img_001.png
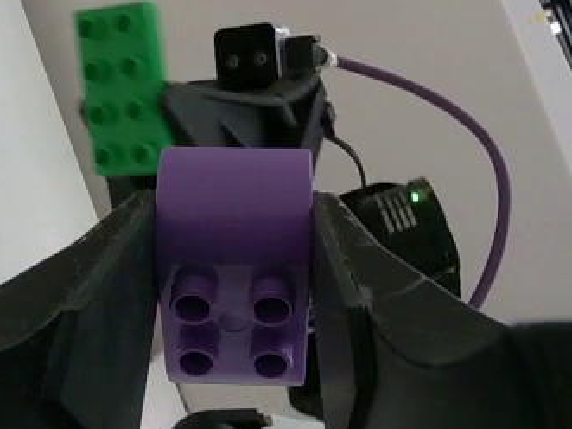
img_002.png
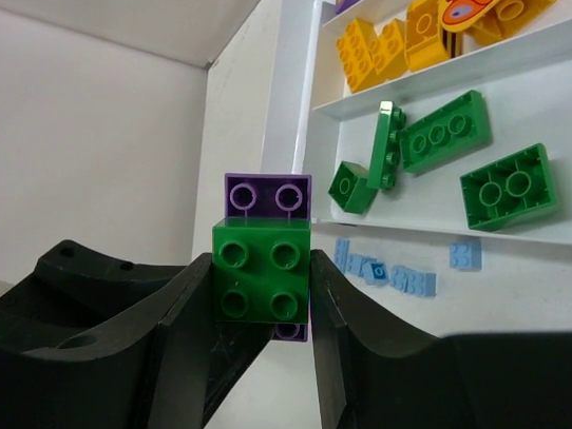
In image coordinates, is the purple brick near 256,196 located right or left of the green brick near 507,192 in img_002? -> left
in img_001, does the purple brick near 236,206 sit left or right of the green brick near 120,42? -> right
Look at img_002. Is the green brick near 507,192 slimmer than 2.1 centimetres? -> no
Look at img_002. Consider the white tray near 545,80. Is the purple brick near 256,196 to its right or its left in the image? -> left
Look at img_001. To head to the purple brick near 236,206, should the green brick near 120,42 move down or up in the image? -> down
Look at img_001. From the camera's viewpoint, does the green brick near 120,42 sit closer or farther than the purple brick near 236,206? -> farther
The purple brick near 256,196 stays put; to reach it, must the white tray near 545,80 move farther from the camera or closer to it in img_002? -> closer
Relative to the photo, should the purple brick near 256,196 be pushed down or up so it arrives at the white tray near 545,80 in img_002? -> up
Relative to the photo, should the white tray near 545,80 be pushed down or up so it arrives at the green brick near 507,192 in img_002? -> down
